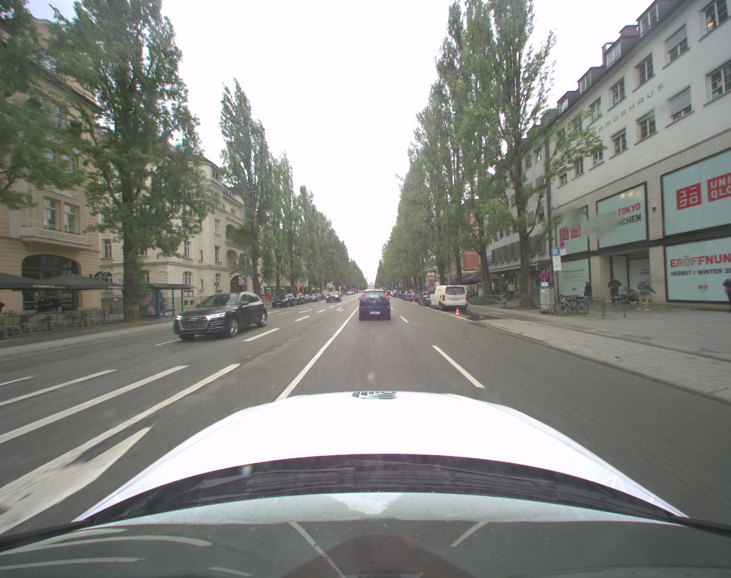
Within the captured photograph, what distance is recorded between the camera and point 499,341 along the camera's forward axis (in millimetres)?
7953

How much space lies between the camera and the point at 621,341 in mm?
7229

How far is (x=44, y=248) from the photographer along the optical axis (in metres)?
19.5

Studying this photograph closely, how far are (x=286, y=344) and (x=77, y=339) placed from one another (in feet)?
30.4

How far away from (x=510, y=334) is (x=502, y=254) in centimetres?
2978

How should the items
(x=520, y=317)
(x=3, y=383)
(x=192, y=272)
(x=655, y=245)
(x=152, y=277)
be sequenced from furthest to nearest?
(x=192, y=272), (x=152, y=277), (x=655, y=245), (x=520, y=317), (x=3, y=383)

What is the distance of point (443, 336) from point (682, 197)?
17337mm

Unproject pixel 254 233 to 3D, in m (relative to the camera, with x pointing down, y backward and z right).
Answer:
(-7.45, -38.17, -16.21)

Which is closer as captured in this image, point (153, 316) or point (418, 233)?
point (153, 316)

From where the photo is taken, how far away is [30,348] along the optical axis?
8755 mm

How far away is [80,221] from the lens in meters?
21.5

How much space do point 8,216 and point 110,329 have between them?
13.1 m

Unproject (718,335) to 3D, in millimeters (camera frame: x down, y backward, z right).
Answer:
(1282, -7362, 9355)

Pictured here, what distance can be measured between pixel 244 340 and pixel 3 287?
38.0 ft

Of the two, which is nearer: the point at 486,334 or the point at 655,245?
the point at 486,334

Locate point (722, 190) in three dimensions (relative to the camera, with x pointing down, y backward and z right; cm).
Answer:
(-469, -1339, 1721)

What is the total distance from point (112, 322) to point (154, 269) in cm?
1639

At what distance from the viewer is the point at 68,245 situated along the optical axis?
20.5 metres

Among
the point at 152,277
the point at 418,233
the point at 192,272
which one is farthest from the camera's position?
the point at 418,233

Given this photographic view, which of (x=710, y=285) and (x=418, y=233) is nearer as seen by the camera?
(x=710, y=285)

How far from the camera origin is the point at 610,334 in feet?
26.5

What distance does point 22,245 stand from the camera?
18.5 metres

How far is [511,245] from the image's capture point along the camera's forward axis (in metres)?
33.1
